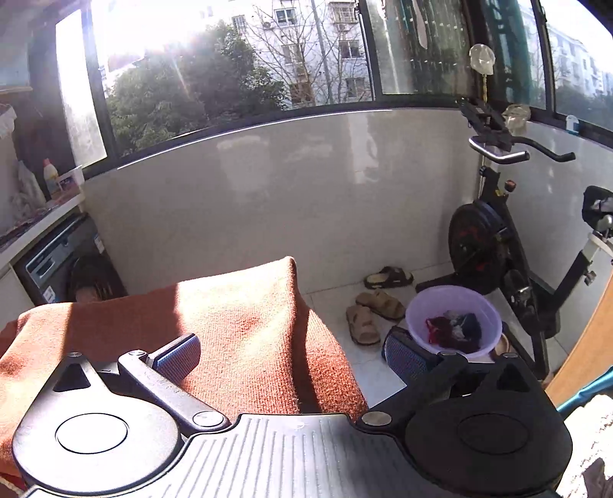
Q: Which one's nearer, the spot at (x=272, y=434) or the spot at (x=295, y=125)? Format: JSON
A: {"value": "spot at (x=272, y=434)"}
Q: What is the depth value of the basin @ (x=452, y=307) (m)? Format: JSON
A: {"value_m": 1.27}
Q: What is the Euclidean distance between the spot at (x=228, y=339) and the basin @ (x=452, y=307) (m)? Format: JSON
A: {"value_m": 1.38}
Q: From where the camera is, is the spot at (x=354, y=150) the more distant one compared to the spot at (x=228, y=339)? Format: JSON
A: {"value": true}
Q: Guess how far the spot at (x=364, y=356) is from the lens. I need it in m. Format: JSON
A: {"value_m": 1.28}
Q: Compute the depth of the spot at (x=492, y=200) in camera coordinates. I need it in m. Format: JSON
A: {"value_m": 1.04}
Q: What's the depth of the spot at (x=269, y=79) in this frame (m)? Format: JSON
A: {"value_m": 1.20}
